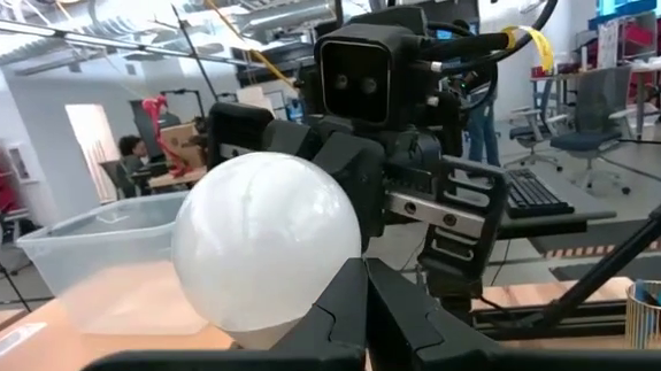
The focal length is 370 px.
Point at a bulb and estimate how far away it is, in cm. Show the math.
Location: (266, 248)
Opposite edges: (195, 309), (322, 171)
Apparent size = √((322 − 195)² + (309 − 171)²) = 188 px
Physical size ≈ 6.6 cm
Depth = focal length × physical size ÷ apparent size = 370 × 6.6 ÷ 188 = 13.0 cm
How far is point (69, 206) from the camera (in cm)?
504.9
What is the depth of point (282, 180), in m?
0.13
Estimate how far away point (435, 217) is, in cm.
20.5
